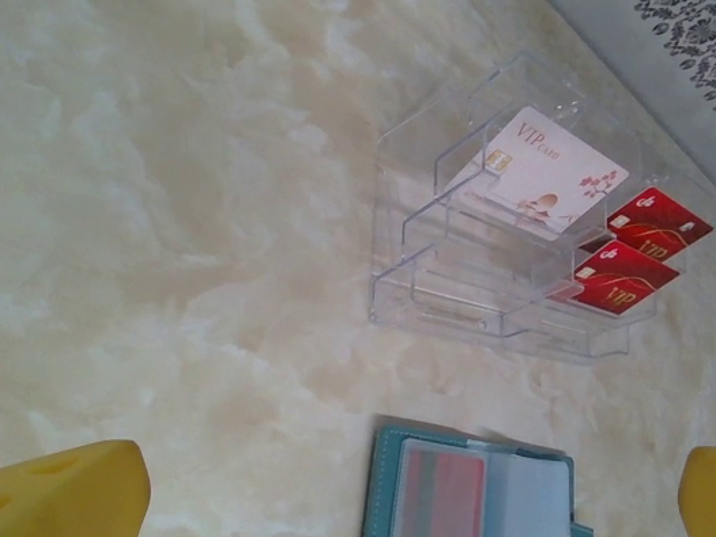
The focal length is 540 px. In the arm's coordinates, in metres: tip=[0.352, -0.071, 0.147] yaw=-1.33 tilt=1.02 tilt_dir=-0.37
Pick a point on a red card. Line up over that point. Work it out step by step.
Red card: at (618, 275)
Where the gripper would land: (153, 459)
Offset right in the picture ≈ 0.235 m
Offset up in the picture ≈ 0.106 m
Picture right, in the arm's axes = (cos(yaw), sin(yaw)) = (cos(-1.33), sin(-1.33)) = (0.238, -0.971)
Picture up, in the arm's axes = (-sin(yaw), cos(yaw)) = (0.971, 0.238)
Move = offset right × picture right + offset up × picture up = 0.235 × (0.238, -0.971) + 0.106 × (0.971, 0.238) = (0.159, -0.203) m
Goal = tip + move = (0.352, -0.071) + (0.159, -0.203) = (0.511, -0.274) m
Distance to move = √(0.159² + (-0.203)²) = 0.258 m
Lined up before moving (within 0.02 m)? 0.258 ≥ 0.02, so no
